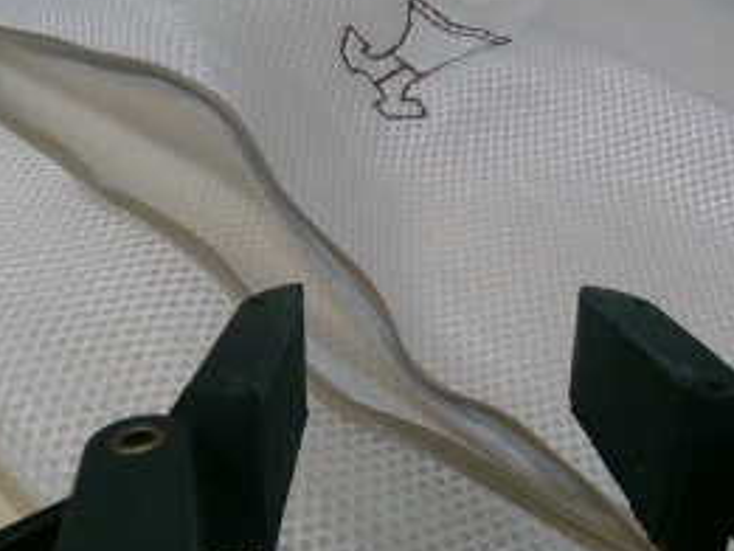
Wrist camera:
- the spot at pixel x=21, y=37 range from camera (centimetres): 23
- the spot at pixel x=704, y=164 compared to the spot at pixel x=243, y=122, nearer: spot at pixel x=243, y=122
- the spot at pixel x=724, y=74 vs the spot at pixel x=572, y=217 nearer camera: spot at pixel x=572, y=217
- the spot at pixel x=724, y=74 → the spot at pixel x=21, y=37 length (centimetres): 30
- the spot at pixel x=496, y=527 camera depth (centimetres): 15
